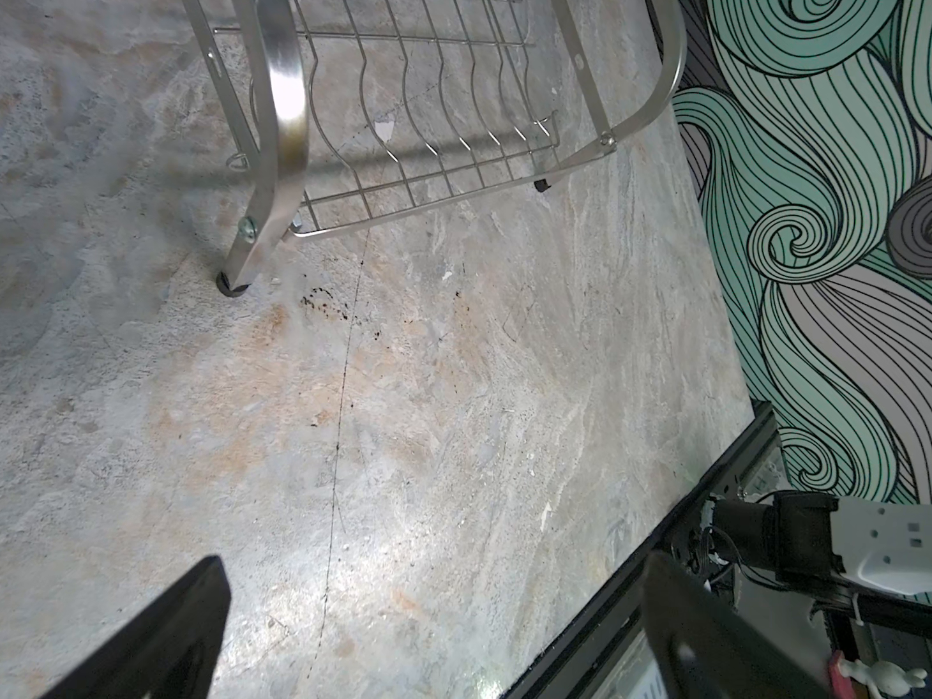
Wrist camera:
Along the gripper's pointing direction, would the dish rack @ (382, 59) lie beyond a 70 centimetres advance? Reply YES or NO. NO
What lateral offset do the fingertips have to make up to be aligned with the dish rack? Roughly is fine. Say it as you would aloud. left: four centimetres
In the camera on the hand, the dish rack is how much up or down from the gripper center line? Roughly is fine. Say it as you would aloud. up: eleven centimetres
